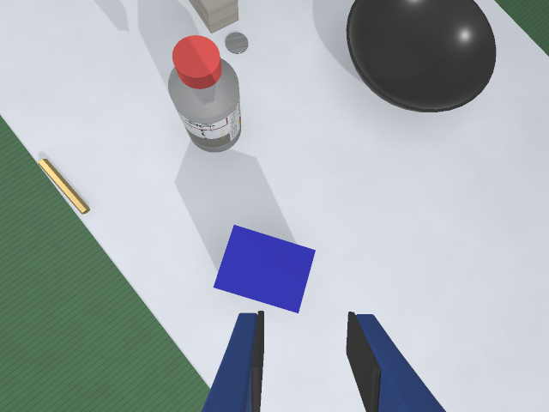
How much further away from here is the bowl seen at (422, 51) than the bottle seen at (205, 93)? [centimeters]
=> 12 centimetres
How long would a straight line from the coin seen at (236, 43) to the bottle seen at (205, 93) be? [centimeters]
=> 14 centimetres
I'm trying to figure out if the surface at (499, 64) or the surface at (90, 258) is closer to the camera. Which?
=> the surface at (499, 64)
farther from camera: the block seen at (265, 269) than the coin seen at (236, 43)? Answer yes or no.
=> no
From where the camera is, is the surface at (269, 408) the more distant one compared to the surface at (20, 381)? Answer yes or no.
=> no
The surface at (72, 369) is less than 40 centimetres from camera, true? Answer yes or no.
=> no
